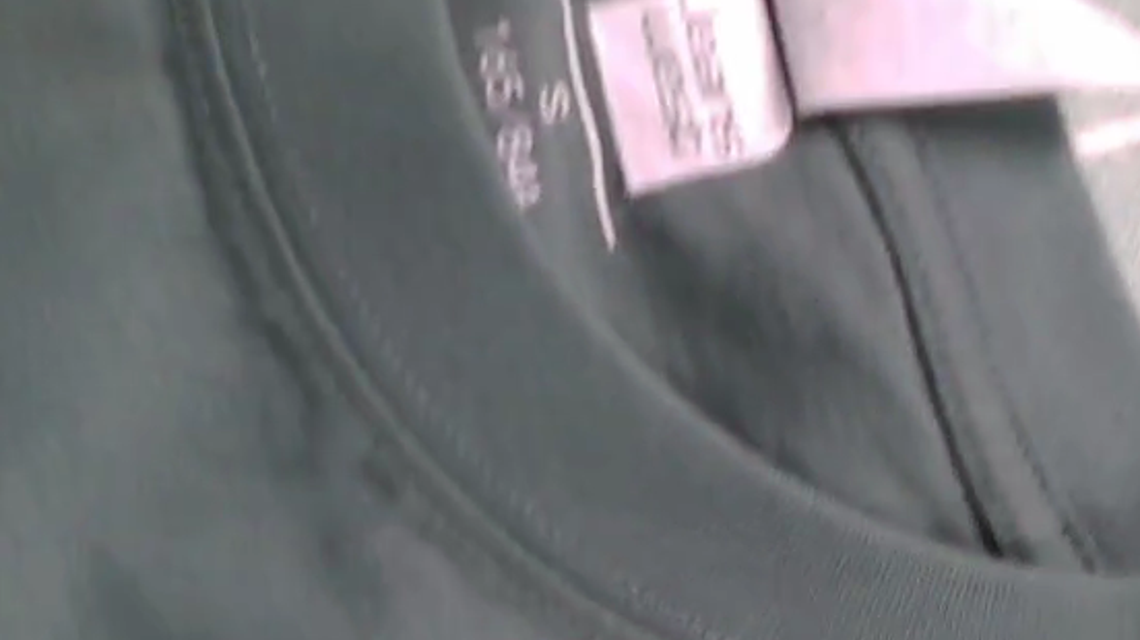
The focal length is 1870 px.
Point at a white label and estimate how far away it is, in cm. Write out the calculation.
Position in the image: (697, 102)
Edges: (603, 100), (775, 58)
Size in pixels = √((775 − 603)² + (100 − 58)²) = 177 px
Actual size ≈ 2.0 cm
Distance = focal length × actual size / size in pixels = 1870 × 2.0 / 177 = 21.1 cm
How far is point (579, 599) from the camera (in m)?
0.20
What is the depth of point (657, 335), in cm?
20.4
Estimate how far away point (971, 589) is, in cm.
21.3
